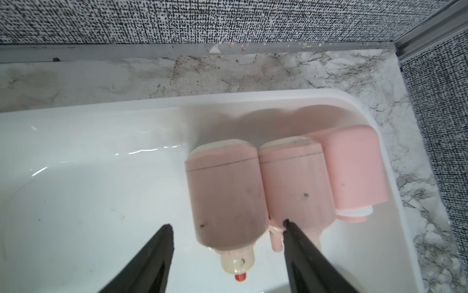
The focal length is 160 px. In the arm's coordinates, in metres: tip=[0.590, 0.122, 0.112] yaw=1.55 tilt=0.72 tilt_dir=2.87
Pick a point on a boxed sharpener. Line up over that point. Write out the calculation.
Boxed sharpener: at (228, 197)
Spot straight below the gripper: (228, 234)
Gap right in the picture ≈ 0.000 m
Gap up in the picture ≈ 0.019 m
Picture right, in the arm's axes = (cos(yaw), sin(yaw)) = (cos(1.55), sin(1.55)) = (0.021, 1.000)
Picture up, in the arm's axes = (-sin(yaw), cos(yaw)) = (-1.000, 0.021)
Move = gap right × picture right + gap up × picture up = 0.000 × (0.021, 1.000) + 0.019 × (-1.000, 0.021) = (-0.019, 0.000) m
New position = tip + move = (0.590, 0.122) + (-0.019, 0.000) = (0.571, 0.122) m
Length of the move = √((-0.019)² + 0.000²) = 0.019 m
Lined up before moving (within 0.02 m)? 0.019 < 0.02, so yes
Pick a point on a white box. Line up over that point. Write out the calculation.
White box: at (101, 106)
Spot straight below the gripper: (228, 234)
Gap right in the picture ≈ -0.085 m
Gap up in the picture ≈ 0.073 m
Picture right, in the arm's axes = (cos(yaw), sin(yaw)) = (cos(1.55), sin(1.55)) = (0.021, 1.000)
Picture up, in the arm's axes = (-sin(yaw), cos(yaw)) = (-1.000, 0.021)
Move = gap right × picture right + gap up × picture up = -0.085 × (0.021, 1.000) + 0.073 × (-1.000, 0.021) = (-0.075, -0.083) m
New position = tip + move = (0.590, 0.122) + (-0.075, -0.083) = (0.515, 0.039) m
Length of the move = √((-0.075)² + (-0.083)²) = 0.112 m
Lined up before moving (within 0.02 m)? 0.112 ≥ 0.02, so no
